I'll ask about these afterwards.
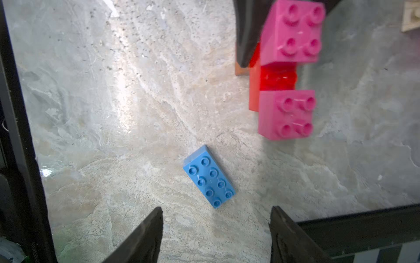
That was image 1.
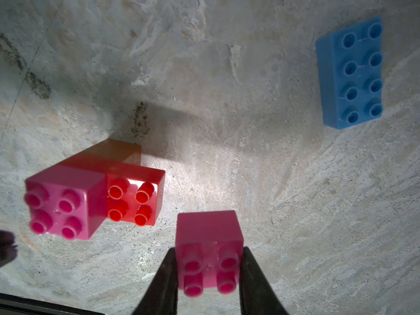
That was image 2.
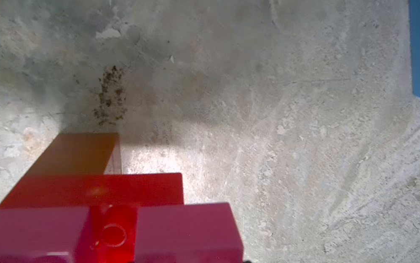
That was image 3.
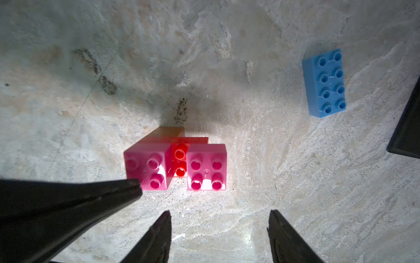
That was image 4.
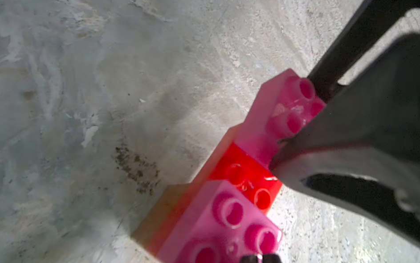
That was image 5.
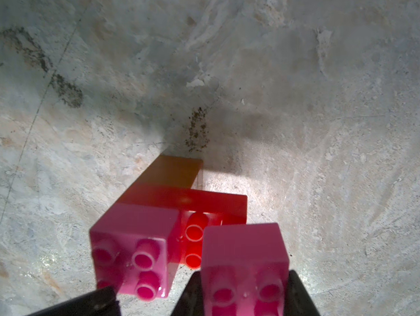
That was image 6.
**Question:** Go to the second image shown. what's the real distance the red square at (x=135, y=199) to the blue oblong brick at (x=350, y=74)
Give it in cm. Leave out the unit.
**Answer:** 16.0

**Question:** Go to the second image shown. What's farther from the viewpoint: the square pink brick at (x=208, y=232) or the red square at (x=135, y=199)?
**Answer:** red square

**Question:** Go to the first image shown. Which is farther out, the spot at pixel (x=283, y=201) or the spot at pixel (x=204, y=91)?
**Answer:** spot at pixel (x=283, y=201)

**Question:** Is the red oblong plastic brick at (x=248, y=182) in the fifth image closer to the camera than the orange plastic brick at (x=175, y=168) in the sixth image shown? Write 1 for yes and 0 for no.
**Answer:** 1

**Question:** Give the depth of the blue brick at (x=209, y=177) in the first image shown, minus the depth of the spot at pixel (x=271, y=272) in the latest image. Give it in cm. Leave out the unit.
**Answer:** 8.3

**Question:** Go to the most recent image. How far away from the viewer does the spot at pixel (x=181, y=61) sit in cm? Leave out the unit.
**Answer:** 14.2

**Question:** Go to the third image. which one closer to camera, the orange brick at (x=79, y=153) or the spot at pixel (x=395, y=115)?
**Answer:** orange brick at (x=79, y=153)

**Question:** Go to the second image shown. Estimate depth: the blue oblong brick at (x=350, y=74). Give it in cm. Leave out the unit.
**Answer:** 12.0

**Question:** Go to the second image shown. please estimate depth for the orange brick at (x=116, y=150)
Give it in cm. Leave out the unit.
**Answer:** 13.7

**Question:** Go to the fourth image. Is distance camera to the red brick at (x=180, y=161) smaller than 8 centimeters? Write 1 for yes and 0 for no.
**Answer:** 0

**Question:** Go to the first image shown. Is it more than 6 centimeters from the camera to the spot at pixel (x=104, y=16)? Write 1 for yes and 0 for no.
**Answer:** 1

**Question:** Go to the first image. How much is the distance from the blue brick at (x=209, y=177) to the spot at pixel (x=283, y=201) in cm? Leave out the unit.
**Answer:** 12.1

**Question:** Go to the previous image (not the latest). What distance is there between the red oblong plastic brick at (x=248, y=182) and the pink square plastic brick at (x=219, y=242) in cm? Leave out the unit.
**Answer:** 2.6

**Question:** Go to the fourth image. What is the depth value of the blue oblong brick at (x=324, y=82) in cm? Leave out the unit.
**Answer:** 15.7

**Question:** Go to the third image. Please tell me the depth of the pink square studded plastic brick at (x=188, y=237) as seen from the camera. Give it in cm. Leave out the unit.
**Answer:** 8.4

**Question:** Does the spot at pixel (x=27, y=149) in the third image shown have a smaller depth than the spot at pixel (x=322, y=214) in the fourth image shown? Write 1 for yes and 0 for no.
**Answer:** 1

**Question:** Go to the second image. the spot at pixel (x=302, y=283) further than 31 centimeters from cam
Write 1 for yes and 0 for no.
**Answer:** 0

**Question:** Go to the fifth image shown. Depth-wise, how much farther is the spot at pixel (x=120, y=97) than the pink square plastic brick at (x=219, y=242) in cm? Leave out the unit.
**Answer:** 7.0

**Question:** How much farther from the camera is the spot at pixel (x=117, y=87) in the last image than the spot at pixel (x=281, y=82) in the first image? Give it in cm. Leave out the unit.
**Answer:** 4.7

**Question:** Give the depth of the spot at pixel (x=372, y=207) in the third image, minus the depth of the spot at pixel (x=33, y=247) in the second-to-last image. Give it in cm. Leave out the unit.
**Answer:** 3.2

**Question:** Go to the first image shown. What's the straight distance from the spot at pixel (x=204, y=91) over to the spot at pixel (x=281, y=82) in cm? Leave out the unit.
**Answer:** 8.2

